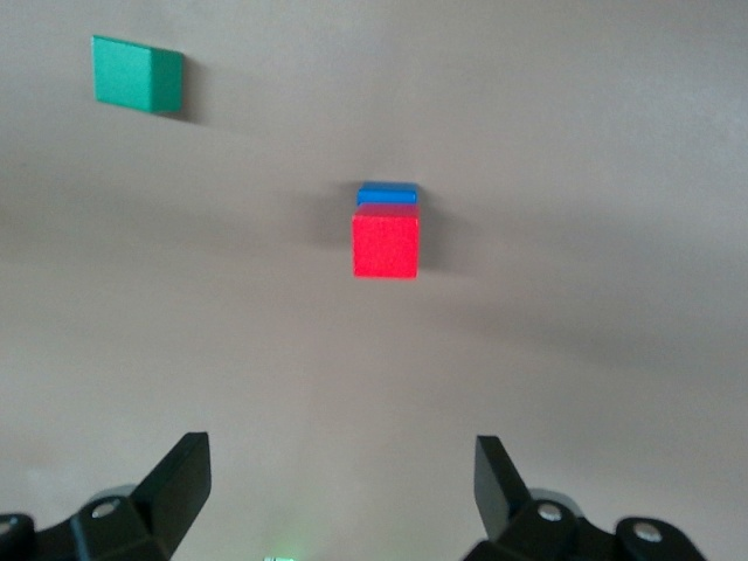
(1) How far forward until the jaws are level with the green cube? Use inches. Leave out the unit.
Solution: 8.6
(2) What is the vertical displacement of the red block from the gripper axis in the end effector's frame? Use inches.
Solution: up 3.1
(3) The green cube: does the gripper go up or down in its camera picture to point straight at it?
Solution: up
(4) How far forward is the red block, measured from the fingertips along where the gripper points? Use inches. Leave out the unit.
Solution: 7.1
(5) what sideways move puts the gripper in line with the red block? Use inches.
Solution: right 0.8
(6) can u tell if the green cube is left or right of gripper
Solution: left
